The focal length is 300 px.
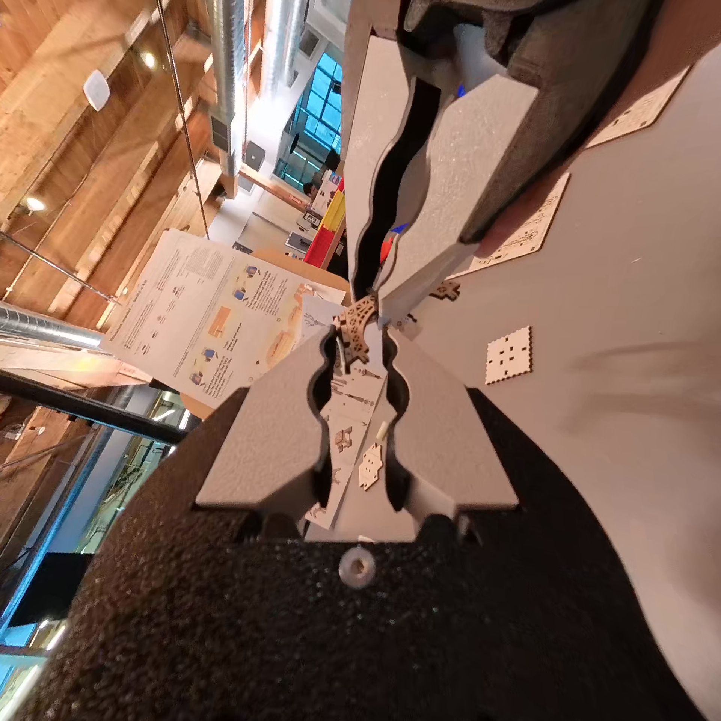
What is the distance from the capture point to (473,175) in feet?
0.30

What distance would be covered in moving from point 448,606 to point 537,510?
0.097 ft

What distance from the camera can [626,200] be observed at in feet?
0.79

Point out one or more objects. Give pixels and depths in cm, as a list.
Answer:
- grey table (624, 351): 19.5 cm
- loose square plate (509, 355): 27.7 cm

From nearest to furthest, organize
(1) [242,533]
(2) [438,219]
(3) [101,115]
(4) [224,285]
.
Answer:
(1) [242,533]
(2) [438,219]
(4) [224,285]
(3) [101,115]

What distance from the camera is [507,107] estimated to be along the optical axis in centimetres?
8.2

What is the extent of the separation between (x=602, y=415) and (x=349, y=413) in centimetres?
34.3

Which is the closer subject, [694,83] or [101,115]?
[694,83]

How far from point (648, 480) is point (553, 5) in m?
0.20

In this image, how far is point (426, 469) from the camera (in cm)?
7.1

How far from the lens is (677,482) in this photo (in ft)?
0.49

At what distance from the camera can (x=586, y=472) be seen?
0.18 m

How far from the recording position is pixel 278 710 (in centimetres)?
3.7

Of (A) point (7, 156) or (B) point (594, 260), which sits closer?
(B) point (594, 260)

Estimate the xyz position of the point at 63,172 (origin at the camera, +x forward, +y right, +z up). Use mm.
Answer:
(3260, -3203, 2025)

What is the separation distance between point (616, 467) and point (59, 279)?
5.02 m

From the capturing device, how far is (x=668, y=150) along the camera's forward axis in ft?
0.74

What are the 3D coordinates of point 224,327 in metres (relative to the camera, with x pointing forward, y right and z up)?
(0.566, -0.254, 0.062)
